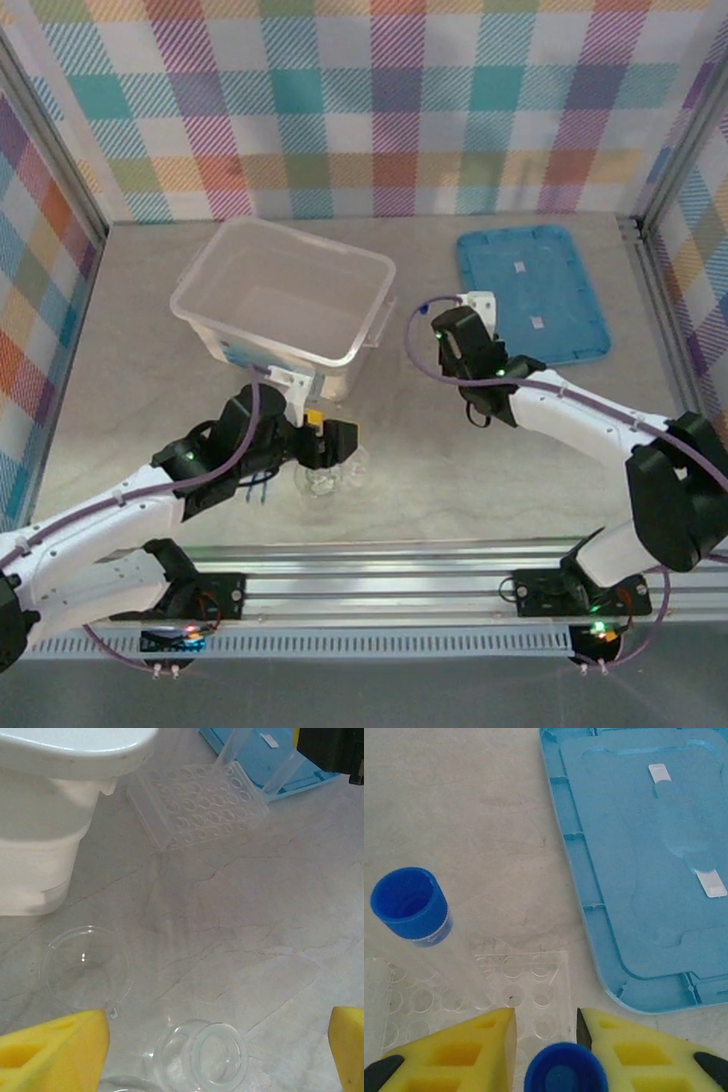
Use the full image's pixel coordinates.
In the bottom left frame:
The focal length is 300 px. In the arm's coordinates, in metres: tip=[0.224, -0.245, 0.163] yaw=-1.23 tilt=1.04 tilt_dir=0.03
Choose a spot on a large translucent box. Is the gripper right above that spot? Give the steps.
Large translucent box: pixel (30, 842)
Spot straight below the gripper: (122, 1053)
Gap right in the picture ≈ -0.071 m
Gap up in the picture ≈ 0.073 m
Picture right, in the arm's axes = (cos(yaw), sin(yaw)) = (cos(-1.23), sin(-1.23)) = (0.334, -0.942)
Picture up, in the arm's axes = (-sin(yaw), cos(yaw)) = (0.942, 0.334)
Move = gap right × picture right + gap up × picture up = -0.071 × (0.334, -0.942) + 0.073 × (0.942, 0.334) = (0.045, 0.091) m
New position = tip + move = (0.224, -0.245) + (0.045, 0.091) = (0.269, -0.154) m
Distance to move = √(0.045² + 0.091²) = 0.102 m
Lined up (within 0.02 m)? 0.102 ≥ 0.02, so no
